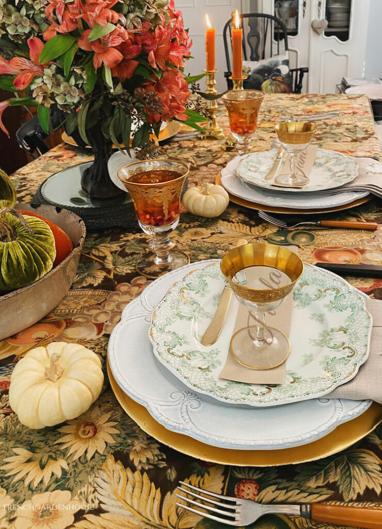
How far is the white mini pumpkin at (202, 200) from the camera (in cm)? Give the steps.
Opposite edges: (182, 200), (229, 200)
Actual size ≈ 10.0 cm
Size in pixels = 229 − 182 = 47 px
Focal length ≈ 440 px
Depth = focal length × actual size / size in pixels = 440 × 10.0 / 47 = 93.6 cm
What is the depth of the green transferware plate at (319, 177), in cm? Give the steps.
Opposite edges: (236, 170), (358, 170)
Actual size ≈ 28.8 cm
Size in pixels = 358 − 236 = 122 px
Depth = focal length × actual size / size in pixels = 440 × 28.8 / 122 = 103.9 cm
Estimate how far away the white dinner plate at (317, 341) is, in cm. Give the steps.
Opposite edges: (107, 354), (369, 354)
Actual size ≈ 26.8 cm
Size in pixels = 369 − 107 = 262 px
Depth = focal length × actual size / size in pixels = 440 × 26.8 / 262 = 45.0 cm
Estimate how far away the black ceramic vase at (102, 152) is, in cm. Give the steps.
Opposite edges: (90, 128), (106, 200)
Actual size ≈ 16.2 cm
Size in pixels = √((106 − 90)² + (200 − 128)²) = 74 px
Depth = focal length × actual size / size in pixels = 440 × 16.2 / 74 = 96.3 cm
